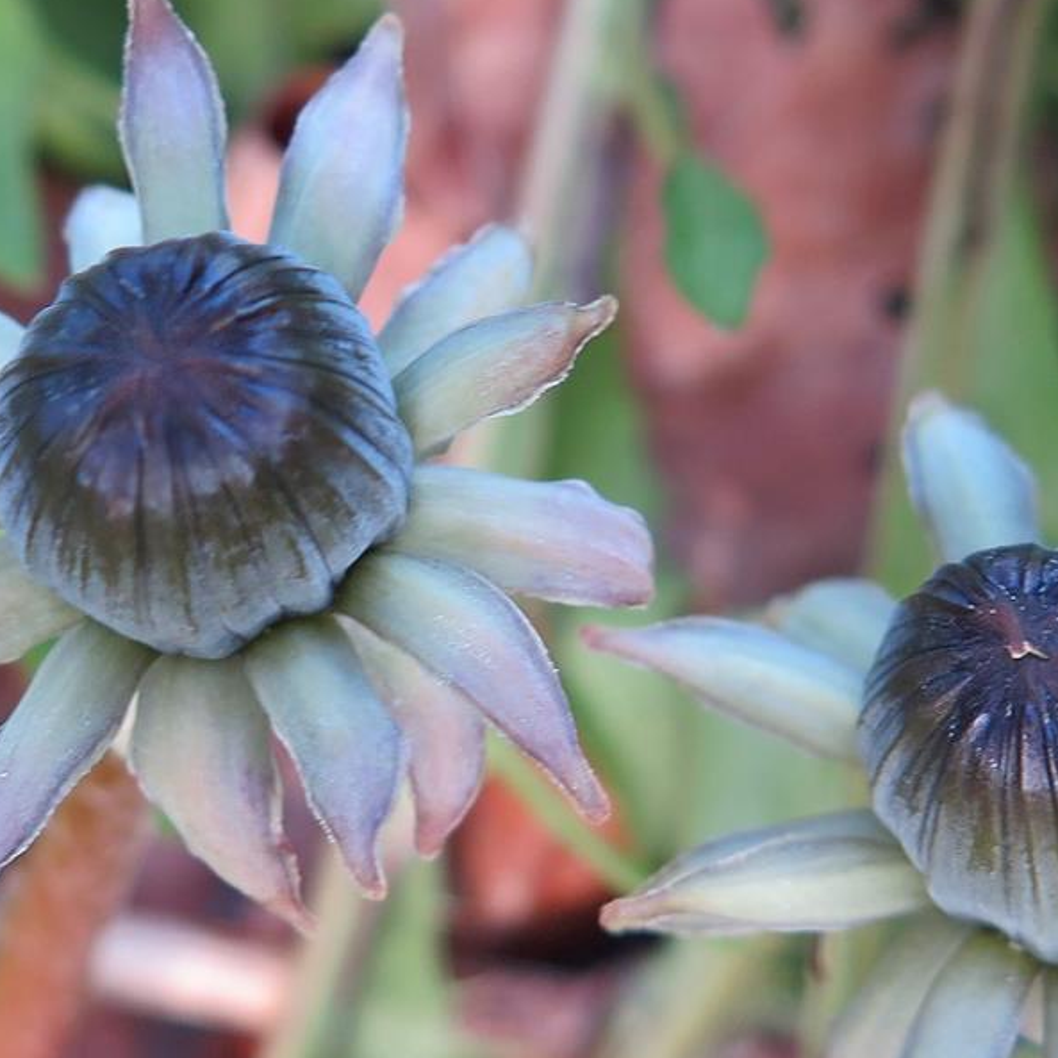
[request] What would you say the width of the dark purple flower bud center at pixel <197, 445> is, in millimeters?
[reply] Something like 12 millimeters.
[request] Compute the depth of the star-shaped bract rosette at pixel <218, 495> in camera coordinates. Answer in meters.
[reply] The star-shaped bract rosette at pixel <218, 495> sits about 0.096 meters away.
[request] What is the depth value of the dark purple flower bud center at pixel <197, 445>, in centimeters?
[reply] Looks like 9.5 centimeters.
